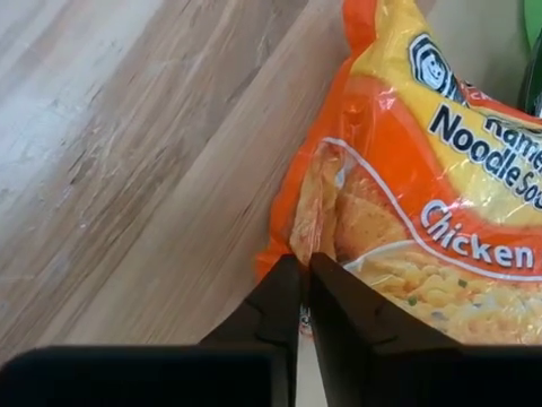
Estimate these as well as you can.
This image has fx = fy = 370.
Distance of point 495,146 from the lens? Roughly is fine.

12 centimeters

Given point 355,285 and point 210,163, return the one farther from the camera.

Point 210,163

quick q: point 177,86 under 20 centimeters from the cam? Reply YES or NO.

YES

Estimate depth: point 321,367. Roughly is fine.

9 centimeters

